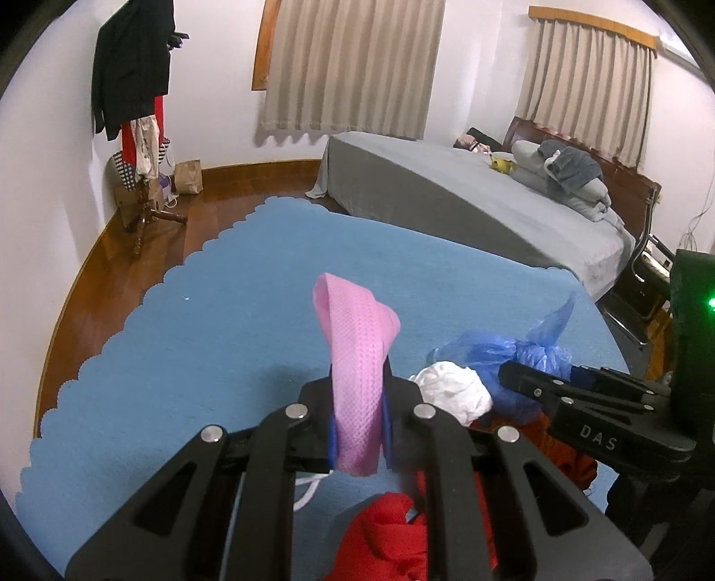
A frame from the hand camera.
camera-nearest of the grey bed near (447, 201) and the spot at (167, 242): the grey bed near (447, 201)
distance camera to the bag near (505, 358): 17.6 centimetres
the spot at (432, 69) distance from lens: 195.4 centimetres
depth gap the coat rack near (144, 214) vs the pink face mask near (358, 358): 102.3 centimetres
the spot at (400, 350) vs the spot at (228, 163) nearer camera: the spot at (400, 350)
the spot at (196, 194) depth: 177.0 centimetres
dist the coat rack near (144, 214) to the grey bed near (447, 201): 152.6 centimetres
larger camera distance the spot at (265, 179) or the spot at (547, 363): the spot at (265, 179)
